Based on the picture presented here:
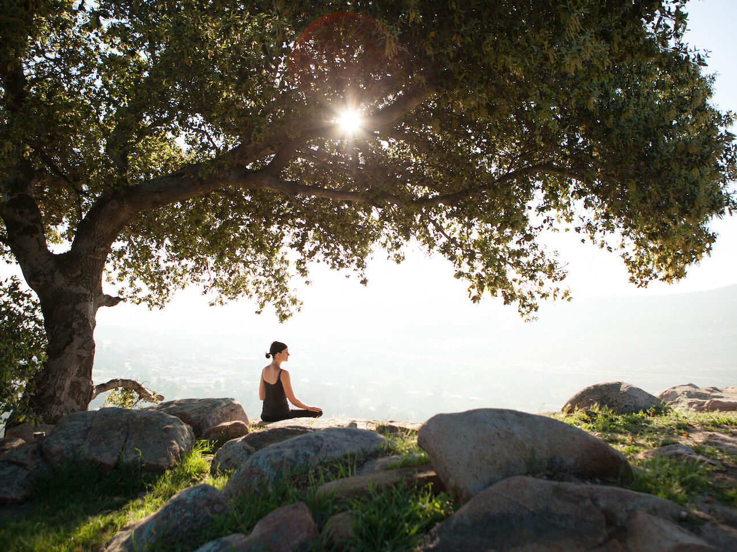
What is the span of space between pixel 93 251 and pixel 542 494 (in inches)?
466

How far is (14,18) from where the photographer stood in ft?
21.5

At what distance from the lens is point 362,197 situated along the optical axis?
11808 millimetres

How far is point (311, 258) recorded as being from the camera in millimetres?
15435

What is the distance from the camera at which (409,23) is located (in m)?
8.36

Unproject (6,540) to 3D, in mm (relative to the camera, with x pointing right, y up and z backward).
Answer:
(-4028, -2950, -5022)

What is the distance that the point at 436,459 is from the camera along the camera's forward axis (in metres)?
5.22

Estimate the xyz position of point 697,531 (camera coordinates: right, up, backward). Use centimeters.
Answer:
(292, -227, -403)

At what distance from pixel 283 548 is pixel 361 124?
9.37 metres

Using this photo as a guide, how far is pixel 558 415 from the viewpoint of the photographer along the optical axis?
1153 cm

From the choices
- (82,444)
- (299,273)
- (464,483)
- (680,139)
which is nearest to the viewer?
(464,483)

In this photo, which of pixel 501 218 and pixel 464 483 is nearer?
pixel 464 483

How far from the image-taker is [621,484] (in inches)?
200

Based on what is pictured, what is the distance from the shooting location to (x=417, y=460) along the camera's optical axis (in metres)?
5.72

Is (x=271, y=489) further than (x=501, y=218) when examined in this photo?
No

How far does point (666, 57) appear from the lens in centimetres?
936

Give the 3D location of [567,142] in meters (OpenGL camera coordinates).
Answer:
(4.77, 3.21, -10.84)

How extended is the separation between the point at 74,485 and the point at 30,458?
102 cm

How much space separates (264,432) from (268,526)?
13.2ft

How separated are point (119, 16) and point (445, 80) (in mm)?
8206

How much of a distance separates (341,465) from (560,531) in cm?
271

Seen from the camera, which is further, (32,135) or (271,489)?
(32,135)

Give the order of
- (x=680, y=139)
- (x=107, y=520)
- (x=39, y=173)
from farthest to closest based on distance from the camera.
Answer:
(x=39, y=173) → (x=680, y=139) → (x=107, y=520)
